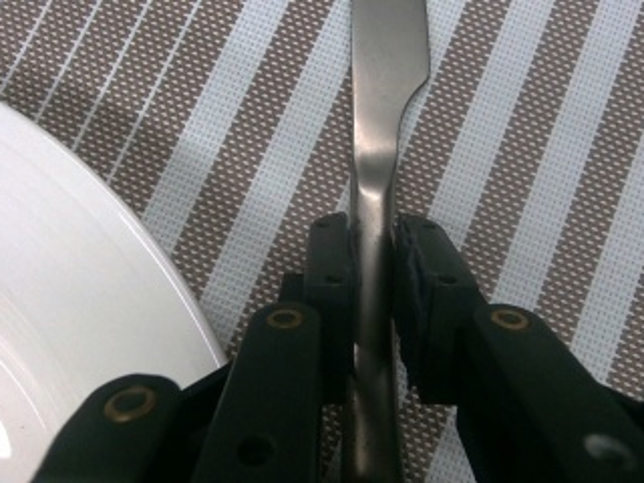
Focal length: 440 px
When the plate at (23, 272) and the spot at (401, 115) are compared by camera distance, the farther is the spot at (401, 115).
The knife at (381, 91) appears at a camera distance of 11.3 cm.
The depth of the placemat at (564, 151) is 11.2 cm.
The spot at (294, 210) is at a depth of 11.2 cm.
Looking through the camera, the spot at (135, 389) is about 5.7 cm away.
